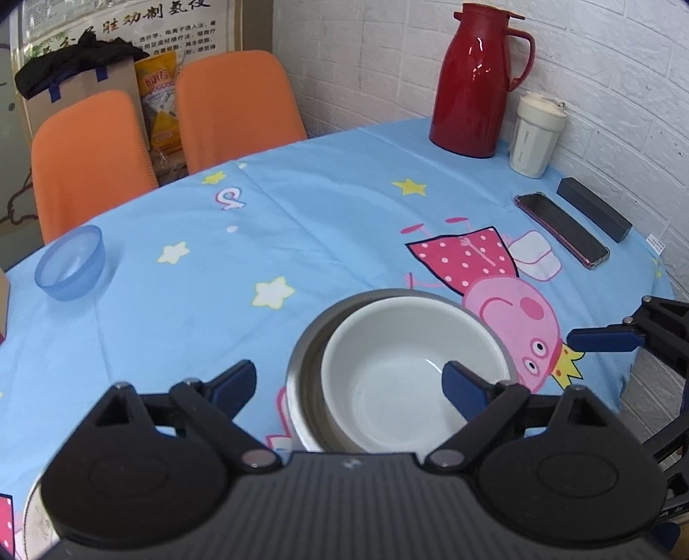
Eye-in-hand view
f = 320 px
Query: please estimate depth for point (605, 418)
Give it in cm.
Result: 6.2 centimeters
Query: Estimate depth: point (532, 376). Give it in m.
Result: 0.225 meters
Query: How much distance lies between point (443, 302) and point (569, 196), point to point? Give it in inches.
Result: 16.0 inches
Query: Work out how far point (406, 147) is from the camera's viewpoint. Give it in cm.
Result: 51.6 centimeters
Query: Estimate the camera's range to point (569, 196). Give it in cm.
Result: 43.8 centimeters
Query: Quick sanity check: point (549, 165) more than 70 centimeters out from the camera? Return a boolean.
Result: false
